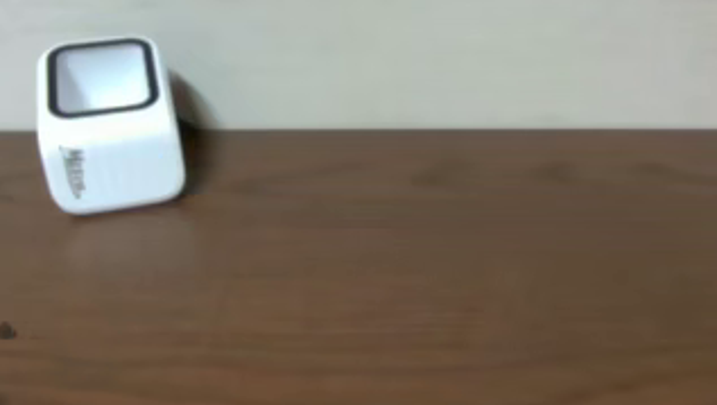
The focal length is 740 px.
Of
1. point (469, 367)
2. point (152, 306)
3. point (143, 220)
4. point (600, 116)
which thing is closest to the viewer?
point (469, 367)

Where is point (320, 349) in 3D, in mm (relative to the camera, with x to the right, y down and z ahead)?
(-19, 75, 375)

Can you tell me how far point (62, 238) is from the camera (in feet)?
1.596

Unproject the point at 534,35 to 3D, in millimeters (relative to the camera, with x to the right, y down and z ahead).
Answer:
(136, -128, 562)

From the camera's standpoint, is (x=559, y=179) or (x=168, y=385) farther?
(x=559, y=179)

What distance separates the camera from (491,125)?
0.601 metres

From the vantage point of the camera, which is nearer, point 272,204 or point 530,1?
point 272,204

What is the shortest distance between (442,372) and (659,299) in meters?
0.134

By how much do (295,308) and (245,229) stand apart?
96 mm

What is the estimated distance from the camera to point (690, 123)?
1.910 ft

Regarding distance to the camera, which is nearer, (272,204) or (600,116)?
(272,204)

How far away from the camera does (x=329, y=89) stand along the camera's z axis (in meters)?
0.602

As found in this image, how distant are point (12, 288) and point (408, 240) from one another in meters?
0.236

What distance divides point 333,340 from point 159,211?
7.51 inches

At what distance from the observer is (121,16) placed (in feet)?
1.937

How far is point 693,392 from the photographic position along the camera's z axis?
33.0 cm

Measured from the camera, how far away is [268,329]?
39.0 centimetres

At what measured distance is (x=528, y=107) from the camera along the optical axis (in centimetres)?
59.0

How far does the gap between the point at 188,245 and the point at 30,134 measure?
0.253 m

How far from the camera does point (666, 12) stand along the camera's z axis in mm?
543

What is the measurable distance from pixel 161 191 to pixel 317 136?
148mm

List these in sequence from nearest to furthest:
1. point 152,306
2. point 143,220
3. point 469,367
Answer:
point 469,367
point 152,306
point 143,220

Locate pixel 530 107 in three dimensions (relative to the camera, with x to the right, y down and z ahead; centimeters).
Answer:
(14.0, -7.6, 59.0)
